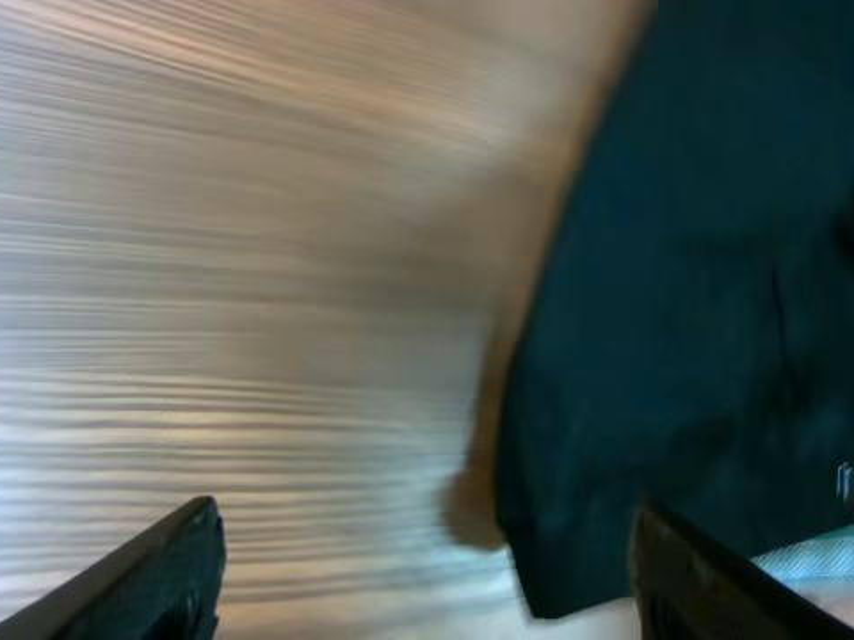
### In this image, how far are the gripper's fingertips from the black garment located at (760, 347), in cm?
Roughly 31.2 cm

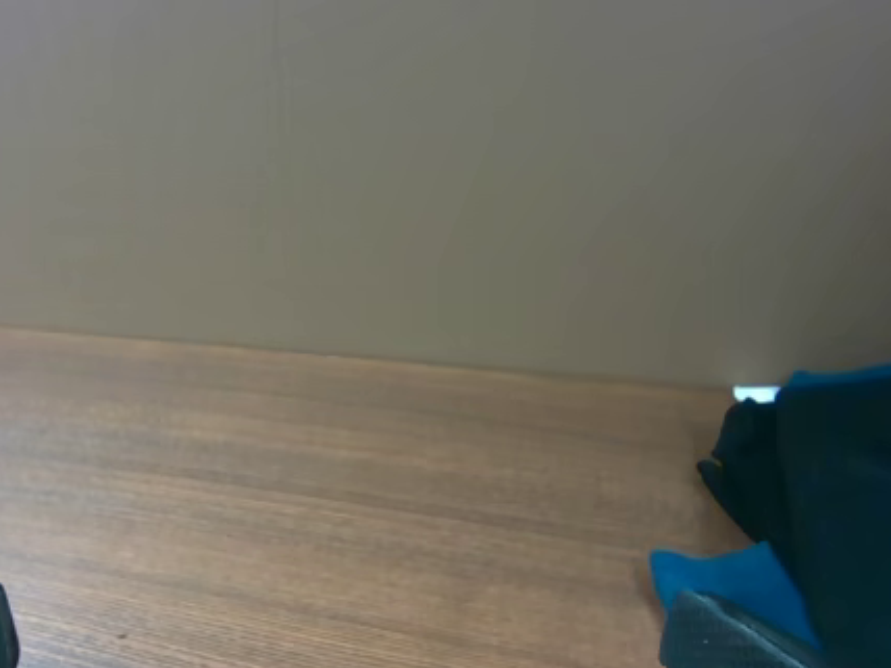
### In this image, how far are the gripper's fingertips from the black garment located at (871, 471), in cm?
Roughly 41.9 cm

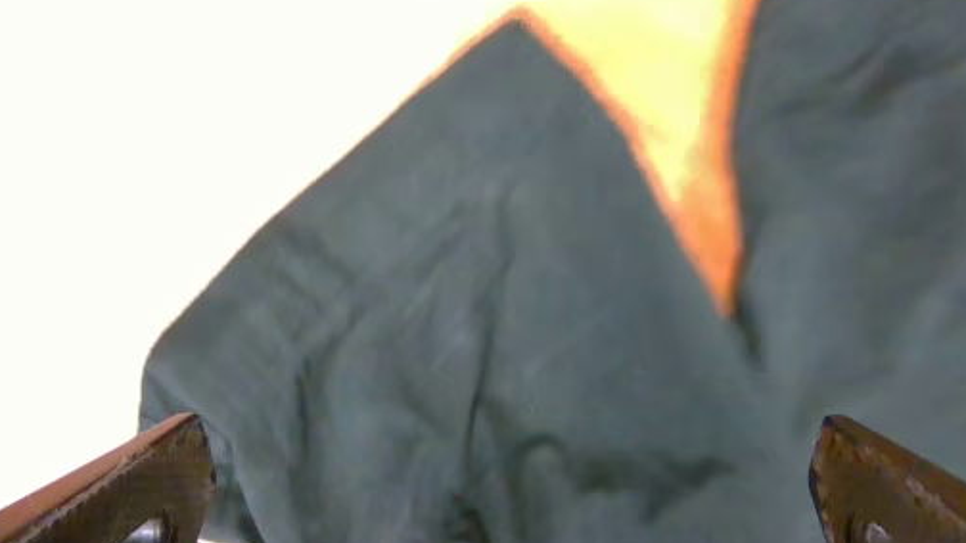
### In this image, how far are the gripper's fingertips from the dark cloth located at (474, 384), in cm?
Roughly 18.8 cm

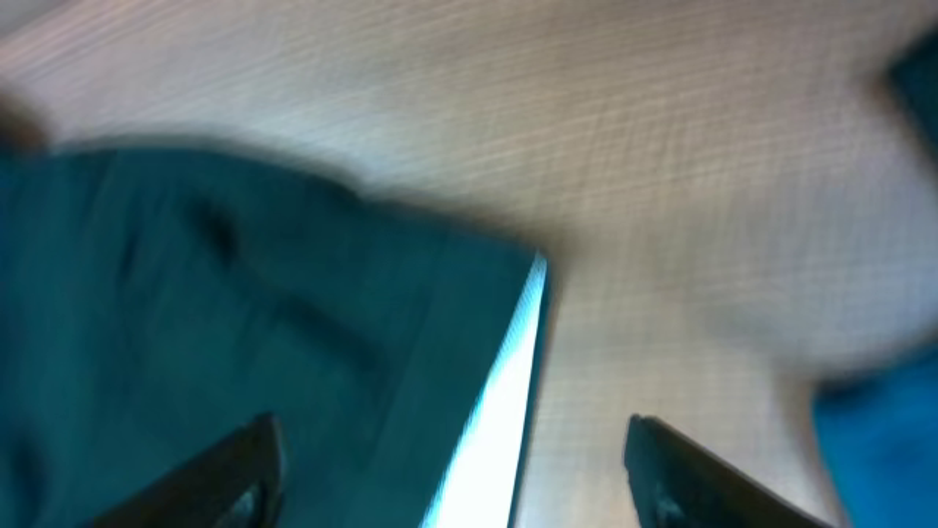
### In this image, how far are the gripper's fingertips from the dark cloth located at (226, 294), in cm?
Roughly 19.3 cm

